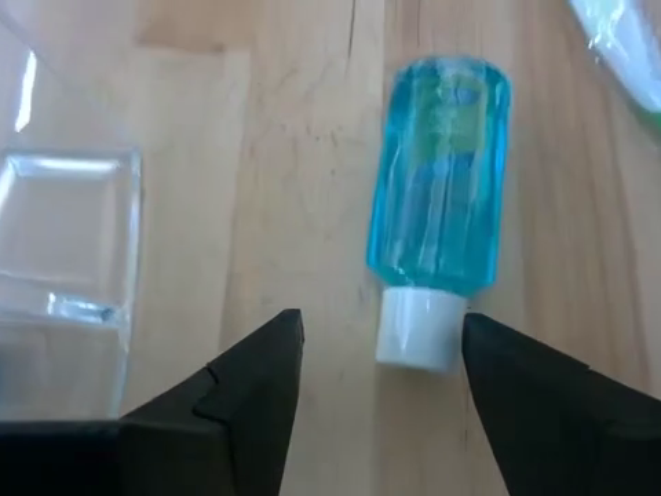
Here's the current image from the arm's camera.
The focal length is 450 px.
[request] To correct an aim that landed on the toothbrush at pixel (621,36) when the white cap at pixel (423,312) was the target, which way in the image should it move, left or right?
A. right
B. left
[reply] B
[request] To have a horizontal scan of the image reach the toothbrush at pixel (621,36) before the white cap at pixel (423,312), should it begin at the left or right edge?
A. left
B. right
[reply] B
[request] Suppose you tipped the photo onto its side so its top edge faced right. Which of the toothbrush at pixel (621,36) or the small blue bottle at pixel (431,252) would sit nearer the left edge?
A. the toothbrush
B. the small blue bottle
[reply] B
